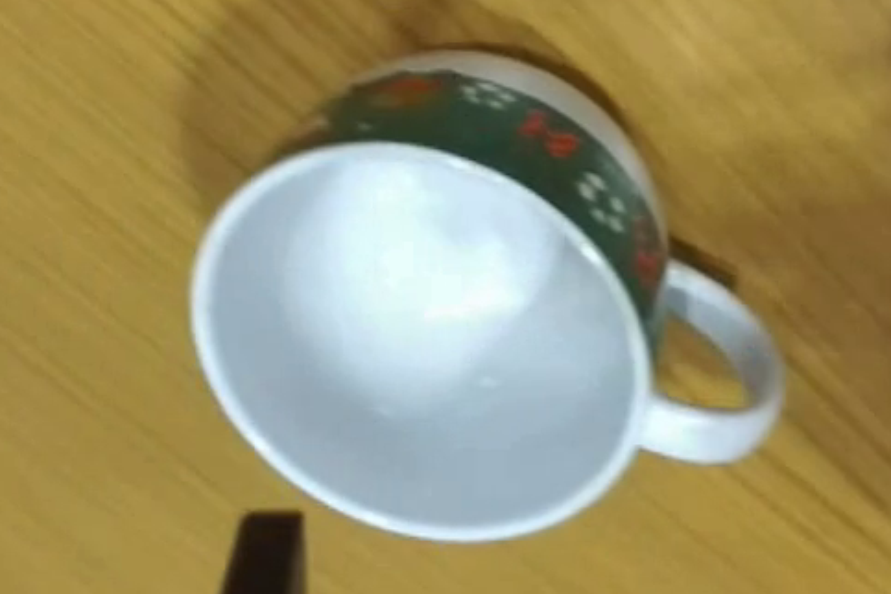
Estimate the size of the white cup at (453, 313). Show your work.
Actual size ≈ 12.1 cm
Endpoints: (313, 116), (589, 504)
Size in pixels = √((589 - 313)² + (504 - 116)²) = 476 px
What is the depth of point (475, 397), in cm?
41.2
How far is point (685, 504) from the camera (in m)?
0.457
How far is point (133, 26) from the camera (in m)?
0.411
